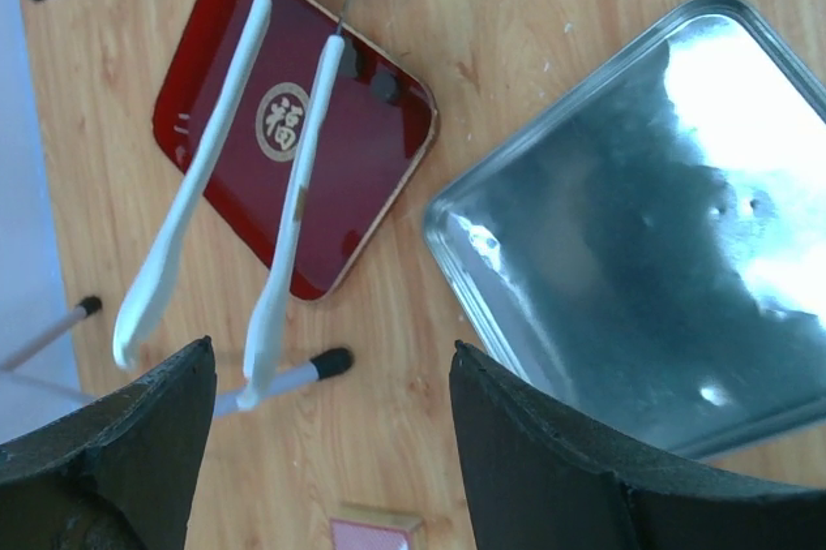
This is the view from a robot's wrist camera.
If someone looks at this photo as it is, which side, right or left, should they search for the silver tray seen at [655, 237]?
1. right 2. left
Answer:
1.
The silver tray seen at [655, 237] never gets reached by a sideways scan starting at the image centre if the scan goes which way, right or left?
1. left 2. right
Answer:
1.
